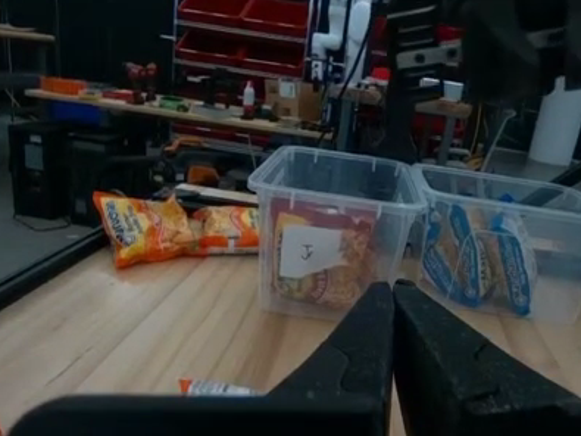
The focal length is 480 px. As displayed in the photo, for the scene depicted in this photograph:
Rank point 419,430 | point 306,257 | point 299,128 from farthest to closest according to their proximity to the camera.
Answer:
point 299,128 → point 306,257 → point 419,430

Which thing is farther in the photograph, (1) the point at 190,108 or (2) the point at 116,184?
(1) the point at 190,108

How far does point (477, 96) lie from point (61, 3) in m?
4.523

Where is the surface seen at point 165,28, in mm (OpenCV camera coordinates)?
(-1062, -1633, 4307)

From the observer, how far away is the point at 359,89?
2.674 metres

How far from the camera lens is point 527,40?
0.854ft

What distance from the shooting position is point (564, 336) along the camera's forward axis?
1.794 feet

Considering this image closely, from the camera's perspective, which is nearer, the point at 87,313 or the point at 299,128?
the point at 87,313

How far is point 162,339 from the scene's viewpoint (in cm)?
48.4

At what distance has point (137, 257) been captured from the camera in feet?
2.075

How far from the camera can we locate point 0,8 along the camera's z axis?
3.993 meters

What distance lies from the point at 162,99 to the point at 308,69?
1.001m

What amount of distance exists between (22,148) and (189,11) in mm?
1953

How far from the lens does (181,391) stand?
391 mm

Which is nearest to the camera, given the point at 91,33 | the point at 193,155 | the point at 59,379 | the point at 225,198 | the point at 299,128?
the point at 59,379

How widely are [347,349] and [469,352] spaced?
0.018m

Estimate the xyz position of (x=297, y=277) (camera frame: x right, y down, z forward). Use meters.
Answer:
(0.010, 0.065, 0.525)

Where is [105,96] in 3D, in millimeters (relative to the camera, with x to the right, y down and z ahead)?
(-1172, -777, 3240)

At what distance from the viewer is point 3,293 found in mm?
521

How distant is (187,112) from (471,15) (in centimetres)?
298.7

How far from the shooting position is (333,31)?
2.693 m

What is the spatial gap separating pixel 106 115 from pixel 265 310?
2973mm

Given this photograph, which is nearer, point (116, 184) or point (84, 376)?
point (84, 376)
